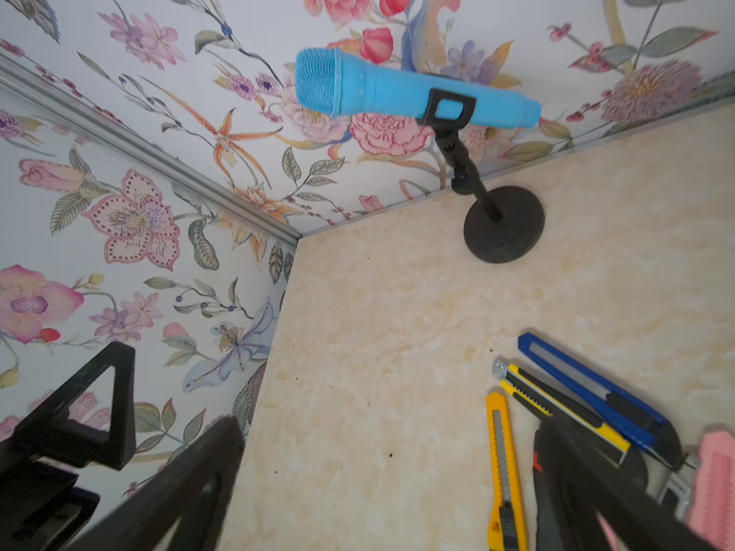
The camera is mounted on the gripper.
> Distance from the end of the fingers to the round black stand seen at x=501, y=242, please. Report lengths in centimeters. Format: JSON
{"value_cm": 37.4}
